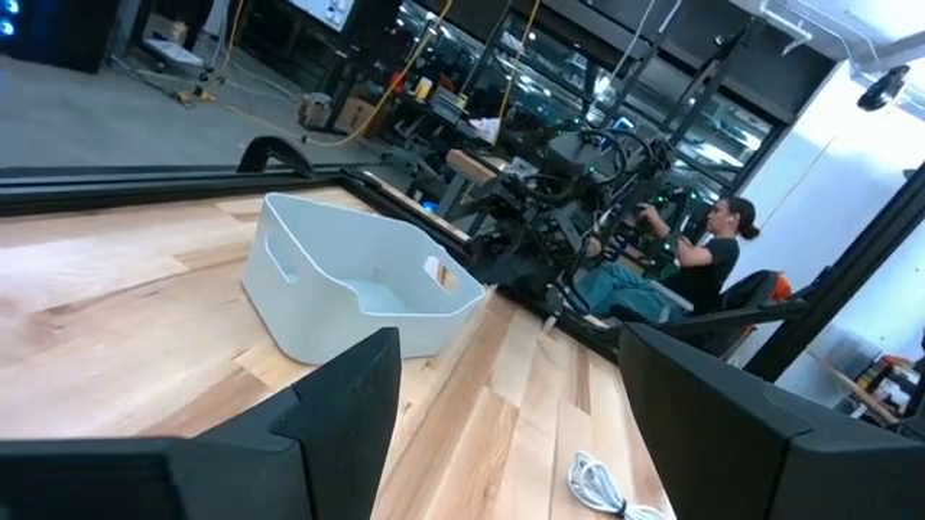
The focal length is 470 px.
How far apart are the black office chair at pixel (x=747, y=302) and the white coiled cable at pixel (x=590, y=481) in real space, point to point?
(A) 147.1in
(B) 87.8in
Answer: B
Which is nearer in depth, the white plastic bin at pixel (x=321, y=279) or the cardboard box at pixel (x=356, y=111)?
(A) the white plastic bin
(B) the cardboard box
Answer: A
